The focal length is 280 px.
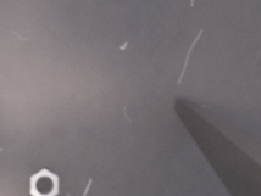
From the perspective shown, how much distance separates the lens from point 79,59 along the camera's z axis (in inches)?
5.70

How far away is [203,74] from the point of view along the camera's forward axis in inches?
6.31

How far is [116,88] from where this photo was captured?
0.149 m

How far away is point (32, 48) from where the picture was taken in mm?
139

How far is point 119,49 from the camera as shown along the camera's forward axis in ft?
0.492
